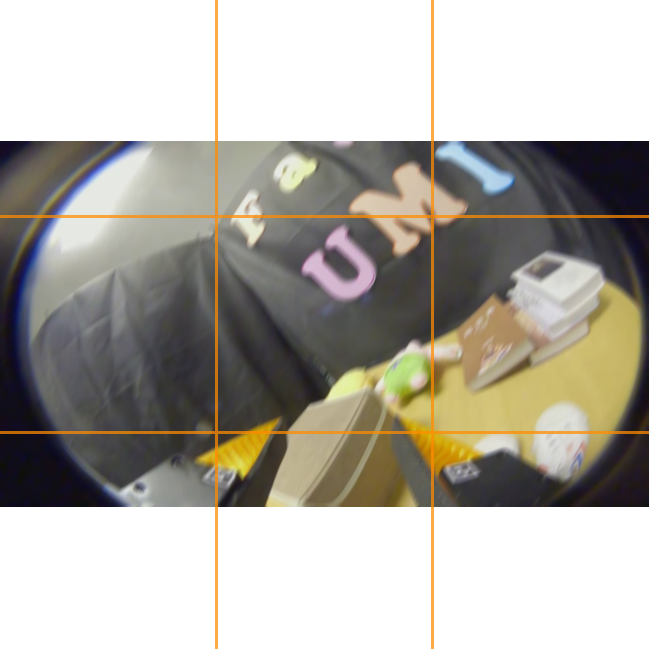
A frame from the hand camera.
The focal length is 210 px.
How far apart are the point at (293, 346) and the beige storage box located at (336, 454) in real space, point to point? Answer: 36.7 inches
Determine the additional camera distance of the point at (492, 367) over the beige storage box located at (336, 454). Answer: 3.1 inches
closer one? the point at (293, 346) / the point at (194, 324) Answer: The point at (194, 324)
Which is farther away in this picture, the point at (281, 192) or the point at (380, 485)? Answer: The point at (281, 192)
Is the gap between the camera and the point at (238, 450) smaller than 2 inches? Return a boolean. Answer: False
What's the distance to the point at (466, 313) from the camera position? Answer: 26.3 inches
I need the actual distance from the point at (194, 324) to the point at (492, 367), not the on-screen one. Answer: 43.1 inches
